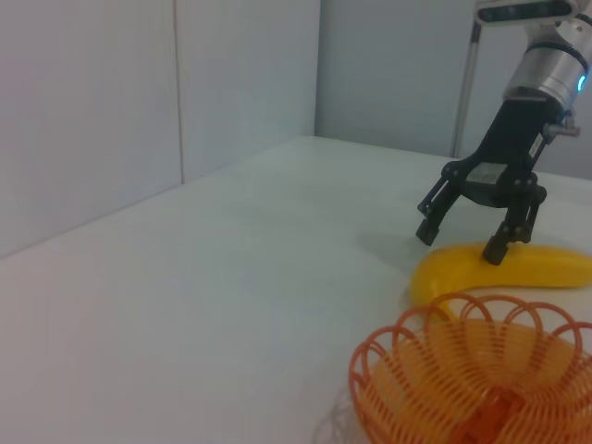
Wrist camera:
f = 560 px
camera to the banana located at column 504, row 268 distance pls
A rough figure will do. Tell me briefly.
It's about 0.46 m away.
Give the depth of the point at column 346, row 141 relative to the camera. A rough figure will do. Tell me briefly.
That's 0.92 m.
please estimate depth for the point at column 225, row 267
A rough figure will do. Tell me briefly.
The point at column 225, row 267 sits about 0.49 m away.
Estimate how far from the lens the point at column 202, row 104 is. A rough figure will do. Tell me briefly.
Maybe 0.68 m.
